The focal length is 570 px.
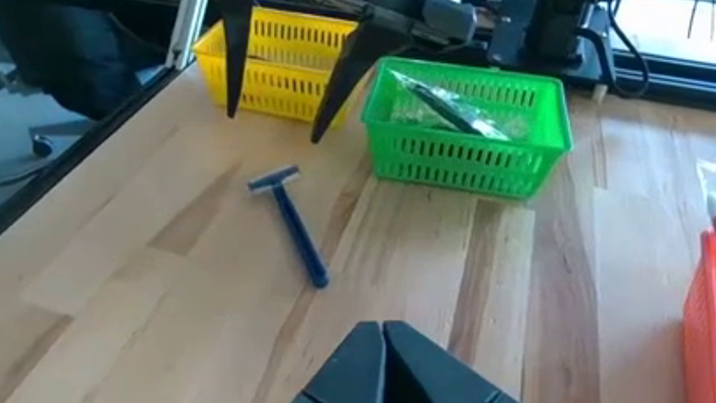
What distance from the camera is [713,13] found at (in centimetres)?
294.5

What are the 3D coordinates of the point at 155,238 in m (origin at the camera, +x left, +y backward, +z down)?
(0.143, -0.396, 0.026)

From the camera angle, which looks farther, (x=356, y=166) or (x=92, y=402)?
(x=356, y=166)

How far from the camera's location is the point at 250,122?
20.65 inches

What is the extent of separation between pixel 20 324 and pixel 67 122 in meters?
1.795

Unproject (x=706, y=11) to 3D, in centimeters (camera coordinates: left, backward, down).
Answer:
(-173.2, -296.3, -94.2)

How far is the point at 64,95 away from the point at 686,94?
47.06 inches

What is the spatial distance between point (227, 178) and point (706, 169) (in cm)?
33.1

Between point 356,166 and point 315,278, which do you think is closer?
point 315,278

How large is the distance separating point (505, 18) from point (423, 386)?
654mm

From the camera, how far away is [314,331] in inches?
13.43

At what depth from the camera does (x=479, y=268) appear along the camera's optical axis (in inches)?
15.49

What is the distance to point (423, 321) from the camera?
0.353 metres

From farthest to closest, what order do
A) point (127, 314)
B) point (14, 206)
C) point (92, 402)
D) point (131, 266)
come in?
point (14, 206) → point (131, 266) → point (127, 314) → point (92, 402)

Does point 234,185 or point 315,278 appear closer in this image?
point 315,278

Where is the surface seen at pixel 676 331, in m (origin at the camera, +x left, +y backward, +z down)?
(-0.200, -0.359, 0.082)

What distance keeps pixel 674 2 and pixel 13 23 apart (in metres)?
3.048

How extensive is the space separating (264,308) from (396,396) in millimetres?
277

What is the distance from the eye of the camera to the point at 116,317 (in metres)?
0.339

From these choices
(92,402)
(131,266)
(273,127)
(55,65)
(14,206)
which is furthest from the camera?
(55,65)

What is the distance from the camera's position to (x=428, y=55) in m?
0.638

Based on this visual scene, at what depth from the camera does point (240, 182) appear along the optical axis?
0.454m

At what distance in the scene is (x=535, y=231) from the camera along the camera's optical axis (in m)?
0.428
